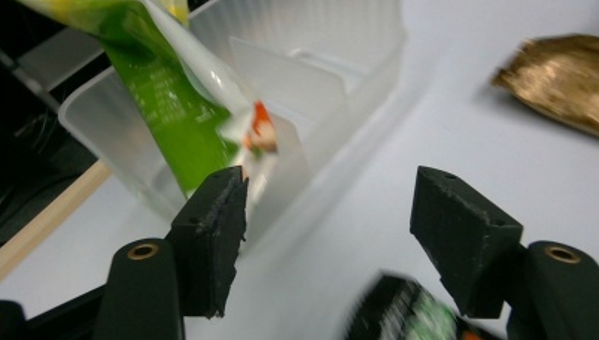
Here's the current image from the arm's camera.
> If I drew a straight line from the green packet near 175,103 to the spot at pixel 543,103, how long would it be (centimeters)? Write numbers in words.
twenty-five centimetres
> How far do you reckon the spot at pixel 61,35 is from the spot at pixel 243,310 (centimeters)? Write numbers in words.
one hundred fifty-four centimetres
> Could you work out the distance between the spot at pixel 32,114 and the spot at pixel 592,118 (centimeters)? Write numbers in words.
two hundred three centimetres
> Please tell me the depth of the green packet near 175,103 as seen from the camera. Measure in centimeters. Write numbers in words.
nineteen centimetres
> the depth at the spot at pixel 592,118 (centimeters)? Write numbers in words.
twenty-two centimetres
